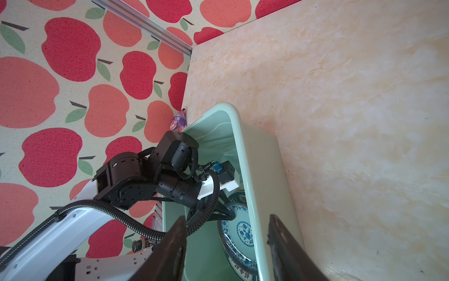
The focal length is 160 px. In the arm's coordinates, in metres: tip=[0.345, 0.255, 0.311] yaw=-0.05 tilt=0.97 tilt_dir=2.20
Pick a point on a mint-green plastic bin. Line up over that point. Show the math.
Mint-green plastic bin: pixel (204, 258)
Spot straight below the gripper: (329, 192)
Offset right in the picture ≈ -0.270 m
Offset up in the picture ≈ -0.158 m
Picture right, in the arm's axes = (cos(yaw), sin(yaw)) = (cos(-0.05), sin(-0.05)) = (0.999, -0.050)
Picture up, in the arm's axes = (-sin(yaw), cos(yaw)) = (0.050, 0.999)
Move = offset right × picture right + offset up × picture up = -0.270 × (0.999, -0.050) + (-0.158) × (0.050, 0.999) = (-0.278, -0.144) m
New position = tip + move = (0.345, 0.255) + (-0.278, -0.144) = (0.067, 0.111) m
Length of the move = √((-0.278)² + (-0.144)²) = 0.313 m
Lined up before moving (within 0.02 m)? 0.313 ≥ 0.02, so no
